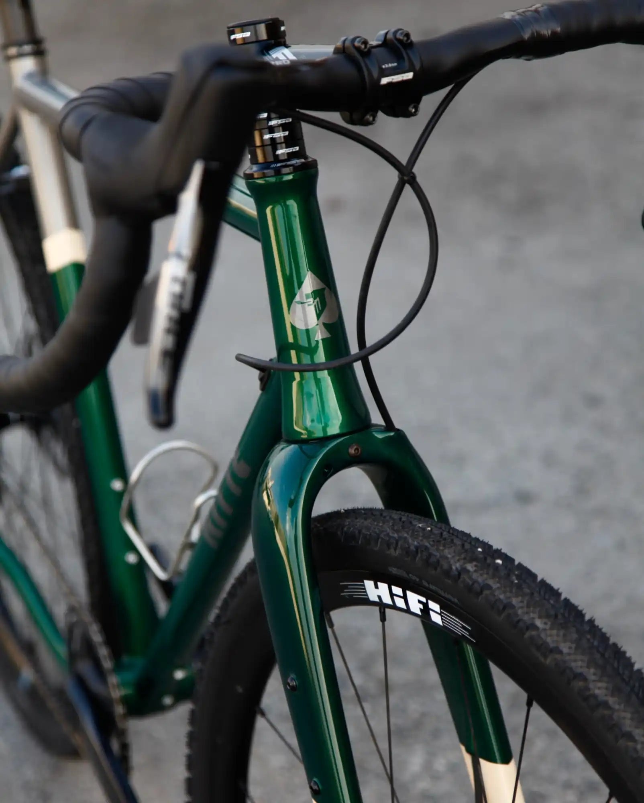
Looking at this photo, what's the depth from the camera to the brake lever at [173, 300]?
Estimated at 28.6 in.
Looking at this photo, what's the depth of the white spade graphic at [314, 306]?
Estimated at 35.7 in.
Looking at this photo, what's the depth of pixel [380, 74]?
Estimated at 31.4 in.
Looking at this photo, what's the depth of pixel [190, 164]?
Estimated at 27.3 in.
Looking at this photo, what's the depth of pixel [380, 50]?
Estimated at 31.7 in.
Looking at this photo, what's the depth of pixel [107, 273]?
Estimated at 29.8 in.
